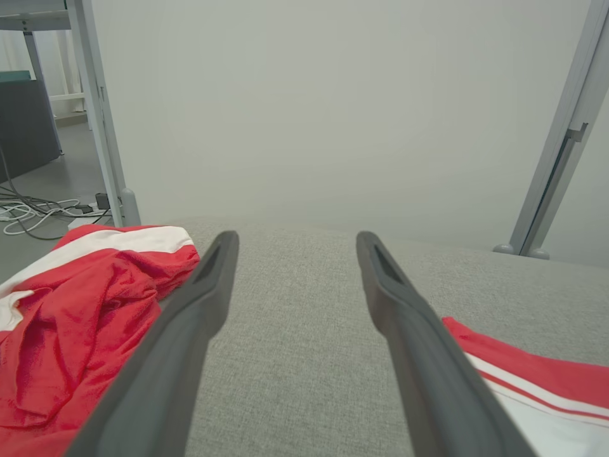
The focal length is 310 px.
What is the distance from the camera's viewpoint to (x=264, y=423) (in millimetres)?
194

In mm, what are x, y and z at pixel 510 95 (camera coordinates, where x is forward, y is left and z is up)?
(541, -374, 240)

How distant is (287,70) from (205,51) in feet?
0.609

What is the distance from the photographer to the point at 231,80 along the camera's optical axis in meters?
0.660

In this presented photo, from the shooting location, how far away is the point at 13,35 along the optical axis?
7.396 feet

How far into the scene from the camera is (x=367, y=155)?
2.154ft

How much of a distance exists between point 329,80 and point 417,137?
21.0cm

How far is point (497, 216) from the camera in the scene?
64.2 cm

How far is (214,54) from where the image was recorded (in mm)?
644

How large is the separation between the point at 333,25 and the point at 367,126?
19.8 centimetres

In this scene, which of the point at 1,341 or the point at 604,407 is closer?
the point at 604,407

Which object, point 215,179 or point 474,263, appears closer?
point 474,263

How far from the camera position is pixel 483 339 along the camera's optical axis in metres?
0.246

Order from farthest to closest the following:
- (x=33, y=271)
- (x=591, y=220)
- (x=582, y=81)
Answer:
(x=591, y=220)
(x=582, y=81)
(x=33, y=271)

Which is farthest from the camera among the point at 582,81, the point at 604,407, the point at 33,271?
the point at 582,81

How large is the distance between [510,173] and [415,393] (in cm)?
67.5

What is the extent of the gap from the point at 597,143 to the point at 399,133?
1.163 feet

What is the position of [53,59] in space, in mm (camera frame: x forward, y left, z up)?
(2615, 2216, 1489)

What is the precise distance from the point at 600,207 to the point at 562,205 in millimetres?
68

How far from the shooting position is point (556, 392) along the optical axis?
0.203 m

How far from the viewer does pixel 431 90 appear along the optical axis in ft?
1.874

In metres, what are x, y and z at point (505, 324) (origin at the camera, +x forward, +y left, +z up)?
(0.268, -0.176, -0.084)

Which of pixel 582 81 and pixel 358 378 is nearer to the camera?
pixel 358 378
